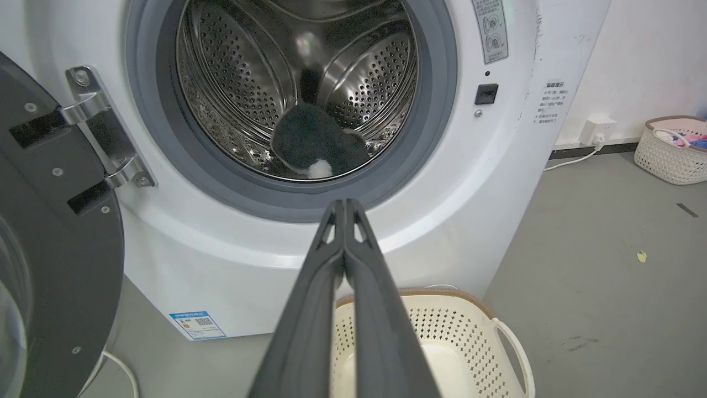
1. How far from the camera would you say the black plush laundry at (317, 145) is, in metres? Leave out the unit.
0.542
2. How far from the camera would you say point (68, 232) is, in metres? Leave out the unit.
0.246
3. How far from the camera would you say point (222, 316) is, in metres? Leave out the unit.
0.487
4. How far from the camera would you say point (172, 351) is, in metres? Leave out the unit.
0.549
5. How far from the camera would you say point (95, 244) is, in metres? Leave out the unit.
0.270
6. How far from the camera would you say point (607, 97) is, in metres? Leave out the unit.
0.862
